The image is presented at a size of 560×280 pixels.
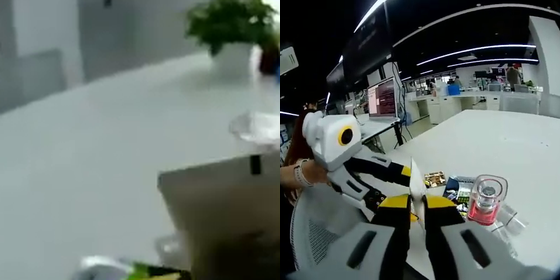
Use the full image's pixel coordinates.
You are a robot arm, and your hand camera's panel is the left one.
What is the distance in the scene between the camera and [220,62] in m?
0.993

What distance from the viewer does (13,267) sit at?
1.053 ft

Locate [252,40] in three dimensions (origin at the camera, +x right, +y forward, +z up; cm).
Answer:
(36.5, 92.9, 34.5)

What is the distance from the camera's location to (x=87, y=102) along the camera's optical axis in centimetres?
95.6

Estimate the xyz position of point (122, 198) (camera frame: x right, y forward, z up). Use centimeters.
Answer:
(-2.7, 42.1, -8.1)

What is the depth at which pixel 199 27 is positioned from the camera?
1.003 m

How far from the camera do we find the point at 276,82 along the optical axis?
88.9 cm

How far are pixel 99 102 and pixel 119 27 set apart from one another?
240.5 cm

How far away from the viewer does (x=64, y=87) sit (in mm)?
2016

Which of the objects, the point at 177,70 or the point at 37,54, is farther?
the point at 37,54

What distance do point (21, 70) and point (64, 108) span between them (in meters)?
1.069

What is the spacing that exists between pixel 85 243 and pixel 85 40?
11.235ft

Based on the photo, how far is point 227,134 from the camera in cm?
56.1

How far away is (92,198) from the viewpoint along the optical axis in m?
0.432

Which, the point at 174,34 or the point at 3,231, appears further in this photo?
the point at 174,34

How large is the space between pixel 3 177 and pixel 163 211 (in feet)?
1.152

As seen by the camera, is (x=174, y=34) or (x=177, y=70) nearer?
(x=177, y=70)
